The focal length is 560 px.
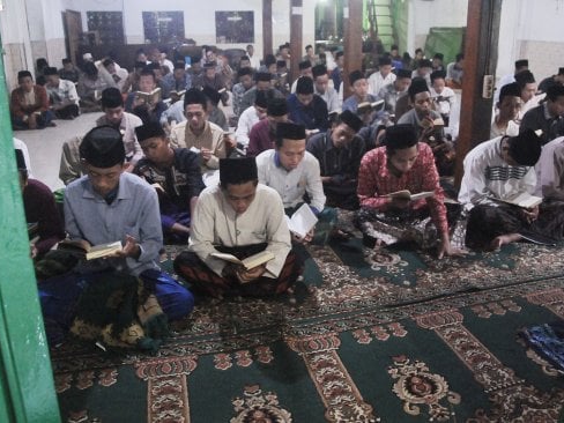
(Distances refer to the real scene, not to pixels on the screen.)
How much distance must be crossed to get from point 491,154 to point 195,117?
2.87m

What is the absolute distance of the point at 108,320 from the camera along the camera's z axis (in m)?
3.11

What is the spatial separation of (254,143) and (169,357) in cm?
326

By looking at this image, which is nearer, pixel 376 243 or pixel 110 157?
pixel 110 157

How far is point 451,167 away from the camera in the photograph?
657cm

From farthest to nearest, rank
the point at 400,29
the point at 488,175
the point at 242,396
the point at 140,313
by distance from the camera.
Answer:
the point at 400,29 → the point at 488,175 → the point at 140,313 → the point at 242,396

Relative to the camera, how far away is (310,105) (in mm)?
7397

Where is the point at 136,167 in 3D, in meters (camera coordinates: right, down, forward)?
(-1.23, -0.38, 4.84)

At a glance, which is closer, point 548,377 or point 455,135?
point 548,377

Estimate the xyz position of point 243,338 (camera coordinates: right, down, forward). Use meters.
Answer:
(-0.22, 0.73, 3.23)

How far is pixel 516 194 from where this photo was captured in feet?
15.0

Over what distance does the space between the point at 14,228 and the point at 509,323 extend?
296 cm

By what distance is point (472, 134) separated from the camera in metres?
5.41

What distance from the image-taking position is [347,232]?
15.8 ft

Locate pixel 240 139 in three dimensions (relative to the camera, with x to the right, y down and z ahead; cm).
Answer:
(-49, -87, 676)

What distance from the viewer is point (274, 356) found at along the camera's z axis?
9.99 feet

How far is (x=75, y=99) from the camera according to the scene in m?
11.4

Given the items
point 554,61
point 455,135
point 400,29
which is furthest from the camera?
point 400,29

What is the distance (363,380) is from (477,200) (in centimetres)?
240

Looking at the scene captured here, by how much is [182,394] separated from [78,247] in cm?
98

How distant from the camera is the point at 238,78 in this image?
9.77 metres

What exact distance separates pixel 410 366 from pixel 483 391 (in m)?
0.38
